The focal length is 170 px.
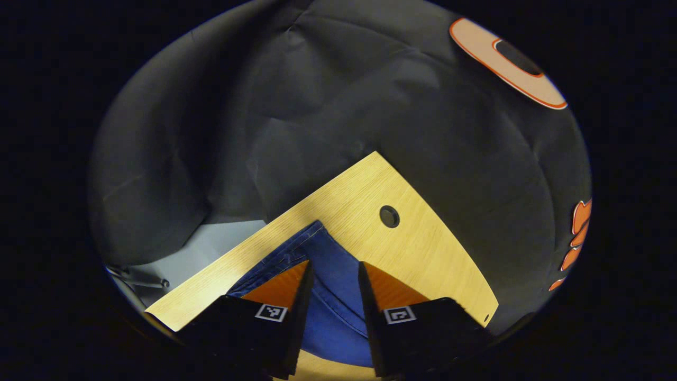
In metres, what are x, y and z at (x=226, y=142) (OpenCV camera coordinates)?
(-0.372, -0.196, 0.450)

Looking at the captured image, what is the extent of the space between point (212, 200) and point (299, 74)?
28.07 inches

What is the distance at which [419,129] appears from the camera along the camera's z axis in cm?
30.9

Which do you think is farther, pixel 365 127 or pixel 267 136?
pixel 267 136

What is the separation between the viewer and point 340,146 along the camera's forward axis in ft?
1.616

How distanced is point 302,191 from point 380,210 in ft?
1.401

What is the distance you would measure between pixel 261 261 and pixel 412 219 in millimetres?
349

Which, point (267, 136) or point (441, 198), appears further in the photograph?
point (267, 136)

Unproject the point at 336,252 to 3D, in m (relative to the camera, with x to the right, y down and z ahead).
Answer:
(-0.003, 0.111, 0.268)

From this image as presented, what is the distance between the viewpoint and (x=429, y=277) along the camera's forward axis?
12.53 inches

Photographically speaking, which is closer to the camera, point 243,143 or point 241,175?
point 243,143

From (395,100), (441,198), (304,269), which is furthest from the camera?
(441,198)

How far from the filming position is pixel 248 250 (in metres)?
0.215

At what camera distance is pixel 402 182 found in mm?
438

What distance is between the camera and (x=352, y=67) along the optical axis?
27.4 centimetres

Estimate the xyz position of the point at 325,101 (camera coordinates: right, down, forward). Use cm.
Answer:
(-3.4, -27.7, 38.4)

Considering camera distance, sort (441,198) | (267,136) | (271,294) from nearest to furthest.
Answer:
1. (271,294)
2. (441,198)
3. (267,136)

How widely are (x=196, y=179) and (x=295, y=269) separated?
1.896ft

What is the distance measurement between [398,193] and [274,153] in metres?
0.435

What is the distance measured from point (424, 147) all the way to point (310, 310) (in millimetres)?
416

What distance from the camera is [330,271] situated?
24.4 centimetres

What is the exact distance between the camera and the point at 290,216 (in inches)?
10.97

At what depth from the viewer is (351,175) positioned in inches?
15.30
